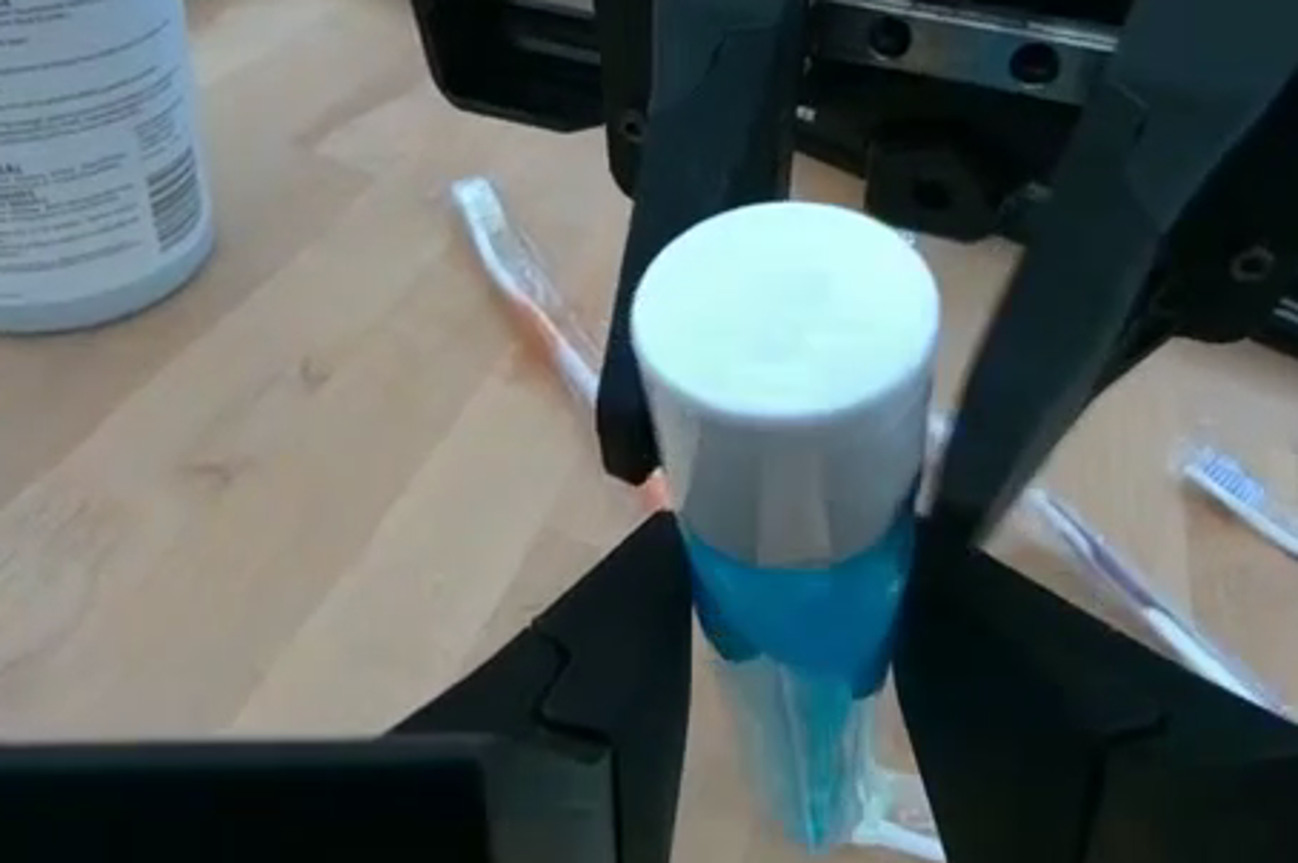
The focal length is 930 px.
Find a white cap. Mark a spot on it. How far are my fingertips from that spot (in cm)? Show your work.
Where the fingertips would meet: pixel (785, 545), depth ≈ 11.0 cm
White cap: pixel (784, 327), depth ≈ 6.6 cm
Forward = object depth − fingertip depth = 6.6 − 11.0 = -4.4 cm
Right of the fingertips ≈ -0.4 cm
Down from the fingertips ≈ -2.3 cm
Straight-line distance = √(forward² + right² + down²) = √((-4.4)² + (-0.4)² + (-2.3)²) = 5.0 cm
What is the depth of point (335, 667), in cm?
25.9
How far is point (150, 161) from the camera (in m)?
0.291
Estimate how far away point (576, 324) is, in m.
0.369
